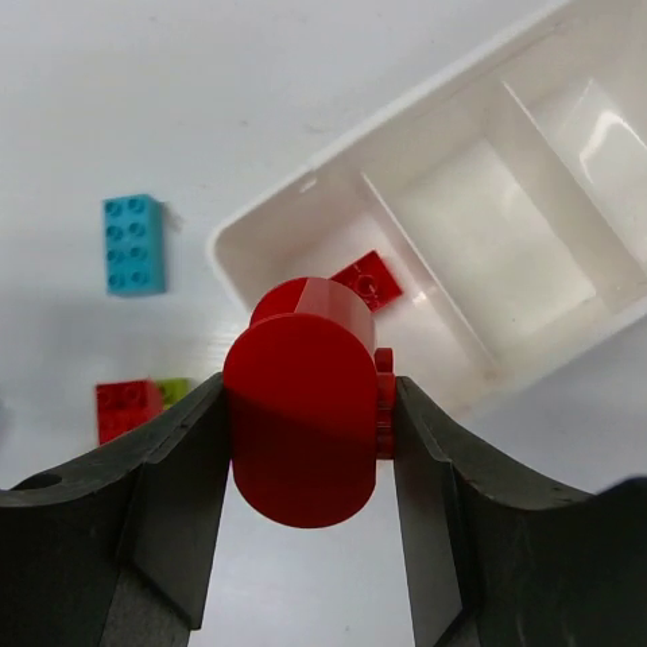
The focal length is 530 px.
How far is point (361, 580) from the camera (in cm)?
32.0
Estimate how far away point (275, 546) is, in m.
0.33
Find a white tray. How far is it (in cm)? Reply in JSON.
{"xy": [558, 182], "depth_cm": 27.9}
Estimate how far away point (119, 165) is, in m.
0.37
